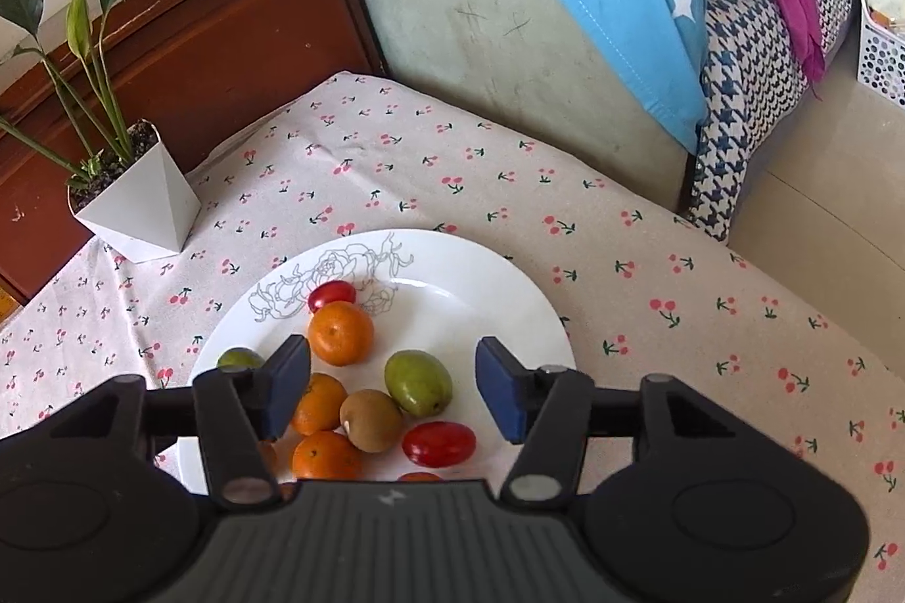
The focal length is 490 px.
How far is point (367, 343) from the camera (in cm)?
24.1
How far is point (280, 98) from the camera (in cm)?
46.0
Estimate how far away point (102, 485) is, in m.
0.050
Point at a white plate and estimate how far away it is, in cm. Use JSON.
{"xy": [435, 292], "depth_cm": 26.0}
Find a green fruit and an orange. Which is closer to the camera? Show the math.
Green fruit: pixel (417, 378), depth ≈ 20.5 cm
Orange: pixel (340, 334), depth ≈ 23.7 cm
Depths: 20.5 < 23.7
Closer to the camera: green fruit
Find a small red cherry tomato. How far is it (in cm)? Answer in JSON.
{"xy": [435, 443], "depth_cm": 19.0}
